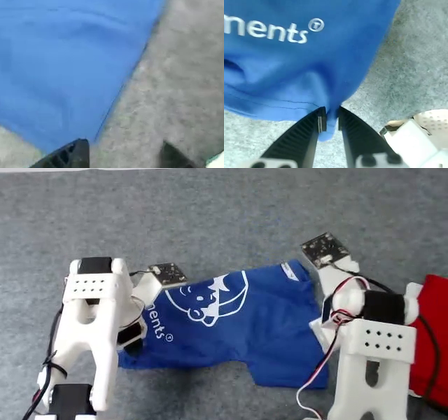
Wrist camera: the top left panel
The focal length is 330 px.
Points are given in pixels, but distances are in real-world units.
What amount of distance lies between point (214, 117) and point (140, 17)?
0.295 ft

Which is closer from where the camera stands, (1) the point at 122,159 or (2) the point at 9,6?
(2) the point at 9,6

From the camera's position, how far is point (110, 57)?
8.66 inches

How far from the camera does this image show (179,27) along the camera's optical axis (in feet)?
0.722

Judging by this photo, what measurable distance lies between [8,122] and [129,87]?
0.085 meters

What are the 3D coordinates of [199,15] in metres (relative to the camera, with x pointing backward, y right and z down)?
(-0.219, 0.058, -0.045)

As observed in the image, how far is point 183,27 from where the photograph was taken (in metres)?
0.220

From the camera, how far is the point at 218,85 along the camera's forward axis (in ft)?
0.763

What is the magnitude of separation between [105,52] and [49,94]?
4.7 cm

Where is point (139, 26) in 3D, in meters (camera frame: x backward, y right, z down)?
(-0.217, 0.018, -0.038)

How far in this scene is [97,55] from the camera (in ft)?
0.717

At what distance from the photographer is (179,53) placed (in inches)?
8.82

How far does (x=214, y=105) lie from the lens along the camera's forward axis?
23.6 centimetres

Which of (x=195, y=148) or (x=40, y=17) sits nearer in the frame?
(x=40, y=17)

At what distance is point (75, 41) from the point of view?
0.215 metres

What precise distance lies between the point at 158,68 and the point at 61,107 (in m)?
0.072

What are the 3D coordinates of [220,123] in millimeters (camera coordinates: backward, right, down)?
(-239, 80, 29)

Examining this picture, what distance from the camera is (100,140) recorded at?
23.1cm

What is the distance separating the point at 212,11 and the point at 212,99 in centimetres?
6.2

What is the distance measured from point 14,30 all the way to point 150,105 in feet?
0.338
